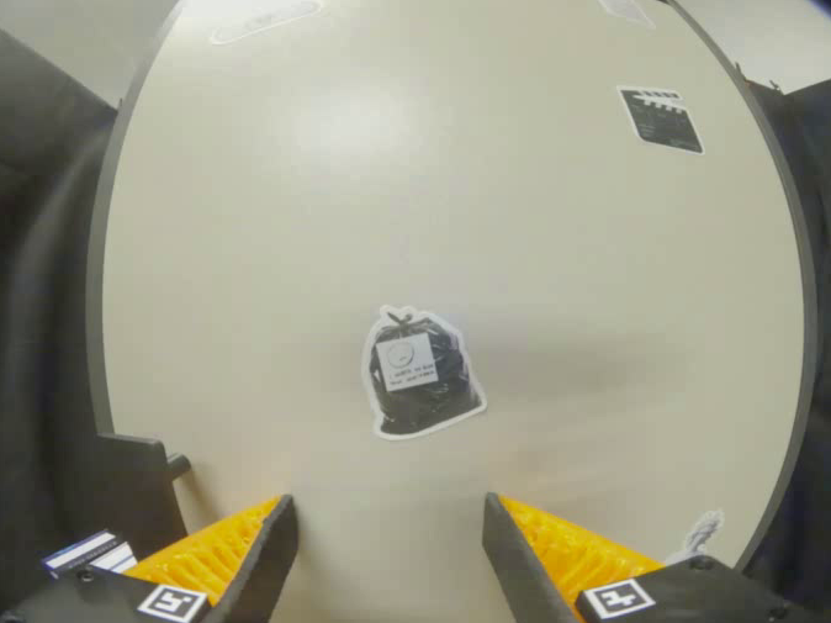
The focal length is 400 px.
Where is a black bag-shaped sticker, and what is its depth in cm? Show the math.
Pixel: (424, 386)
Opposite edges: (366, 378), (468, 358)
Size in the image = sqrt((468 - 366)^2 + (378 - 358)^2) = 104 px
True size: about 3.8 cm
Depth = focal length * true size / size in the image = 400 * 3.8 / 104 = 14.6 cm
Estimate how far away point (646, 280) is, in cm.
14.3
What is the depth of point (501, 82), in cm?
15.2
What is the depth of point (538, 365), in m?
0.144
